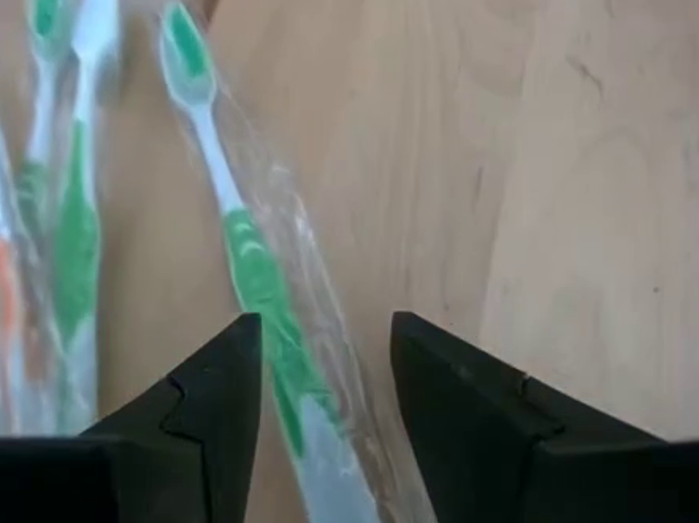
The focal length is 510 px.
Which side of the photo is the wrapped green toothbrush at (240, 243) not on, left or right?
Right.
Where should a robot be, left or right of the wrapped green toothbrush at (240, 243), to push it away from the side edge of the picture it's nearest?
Left.
